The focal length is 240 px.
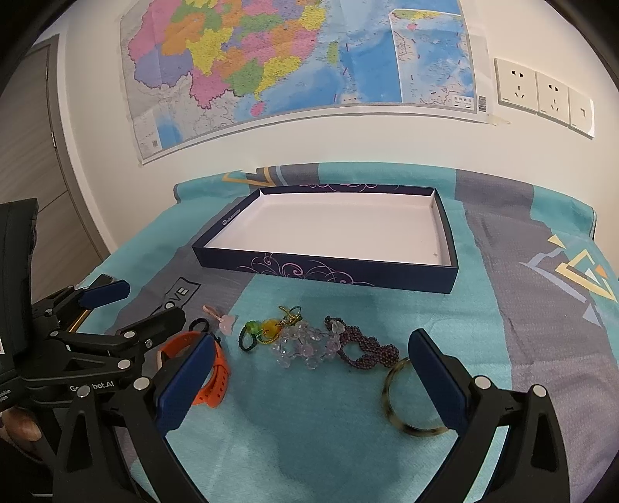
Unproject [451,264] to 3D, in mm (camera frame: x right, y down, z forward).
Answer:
(130, -3, 192)

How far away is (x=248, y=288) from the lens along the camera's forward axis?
0.24 m

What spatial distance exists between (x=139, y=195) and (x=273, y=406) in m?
0.93

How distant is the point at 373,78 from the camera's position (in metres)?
0.29

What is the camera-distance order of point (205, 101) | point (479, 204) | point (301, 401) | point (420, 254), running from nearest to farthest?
point (301, 401) → point (420, 254) → point (479, 204) → point (205, 101)

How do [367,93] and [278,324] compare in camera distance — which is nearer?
[278,324]

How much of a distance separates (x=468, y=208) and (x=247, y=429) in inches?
14.83

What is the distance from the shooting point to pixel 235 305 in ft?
0.74

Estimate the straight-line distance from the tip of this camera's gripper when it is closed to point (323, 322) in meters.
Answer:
0.07

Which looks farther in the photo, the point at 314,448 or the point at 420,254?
the point at 420,254

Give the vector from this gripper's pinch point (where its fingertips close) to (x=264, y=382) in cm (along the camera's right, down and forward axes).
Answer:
(-3.5, 4.8, 2.9)

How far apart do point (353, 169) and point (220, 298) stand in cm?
31.8

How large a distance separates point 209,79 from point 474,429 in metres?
0.63

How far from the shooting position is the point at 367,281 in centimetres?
21.3

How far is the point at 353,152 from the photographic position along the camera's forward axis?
1.295 feet

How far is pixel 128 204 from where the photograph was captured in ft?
2.52

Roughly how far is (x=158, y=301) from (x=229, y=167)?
382 millimetres

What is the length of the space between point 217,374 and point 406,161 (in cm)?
41.9

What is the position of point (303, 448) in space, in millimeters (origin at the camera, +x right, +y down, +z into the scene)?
(-5, 112, 116)

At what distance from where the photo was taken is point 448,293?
0.627 feet

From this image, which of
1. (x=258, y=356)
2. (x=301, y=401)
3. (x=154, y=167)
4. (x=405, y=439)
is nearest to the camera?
(x=405, y=439)

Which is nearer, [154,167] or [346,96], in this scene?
[346,96]

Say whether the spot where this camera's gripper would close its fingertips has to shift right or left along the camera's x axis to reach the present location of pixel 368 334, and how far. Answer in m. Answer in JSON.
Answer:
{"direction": "right", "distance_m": 0.044}

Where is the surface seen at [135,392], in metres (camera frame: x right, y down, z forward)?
(-0.058, 0.042, 0.054)

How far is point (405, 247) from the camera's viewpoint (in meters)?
0.25

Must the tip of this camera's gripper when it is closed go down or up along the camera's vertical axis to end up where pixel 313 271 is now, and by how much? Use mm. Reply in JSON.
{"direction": "up", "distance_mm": 32}

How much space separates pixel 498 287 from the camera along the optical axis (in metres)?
0.18
